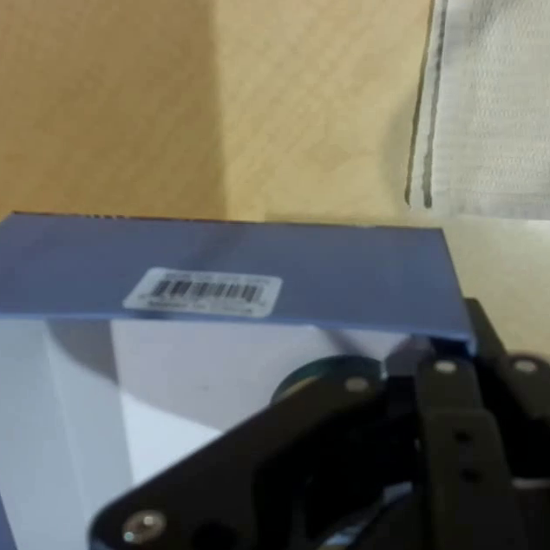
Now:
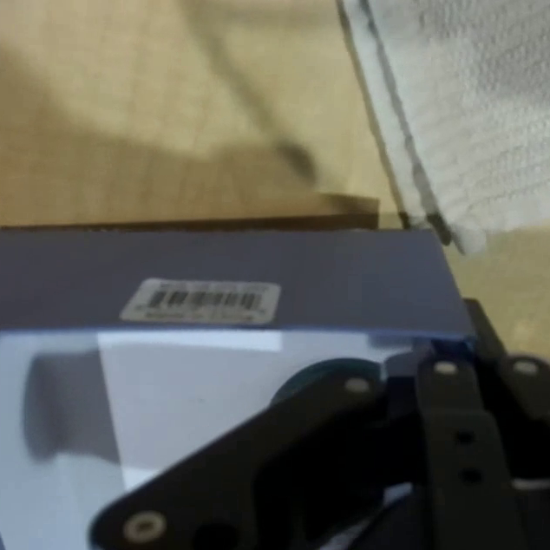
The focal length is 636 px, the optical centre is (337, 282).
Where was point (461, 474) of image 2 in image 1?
on the gripper
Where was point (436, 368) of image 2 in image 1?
on the gripper
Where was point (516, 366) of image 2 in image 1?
on the gripper
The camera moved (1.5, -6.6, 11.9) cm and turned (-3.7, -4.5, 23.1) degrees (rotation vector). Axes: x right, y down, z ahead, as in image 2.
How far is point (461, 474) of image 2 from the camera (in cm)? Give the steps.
Same point in image 1: it moves with the camera, so can't triangulate
Depth by eye ≈ 9.0 cm
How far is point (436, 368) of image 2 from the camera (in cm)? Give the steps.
Same point in image 1: it moves with the camera, so can't triangulate
Depth by eye ≈ 12.9 cm
